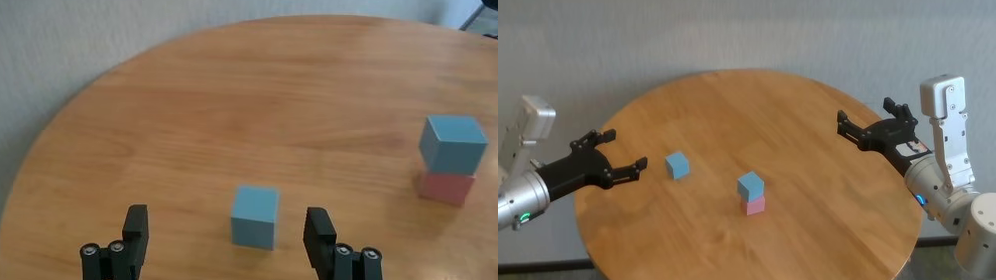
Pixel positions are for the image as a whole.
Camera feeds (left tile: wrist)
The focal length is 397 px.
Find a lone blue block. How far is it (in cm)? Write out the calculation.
Pixel: (255, 217)
Edges: (251, 247), (257, 188)
Span in the image = sqrt((257 - 251)^2 + (247 - 188)^2) = 59 px
Real span: about 4.1 cm
Distance from the camera = focal length * real span / span in the image = 397 * 4.1 / 59 = 27.6 cm
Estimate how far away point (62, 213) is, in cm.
32.1
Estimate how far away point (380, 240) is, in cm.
27.5
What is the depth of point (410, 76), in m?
0.436
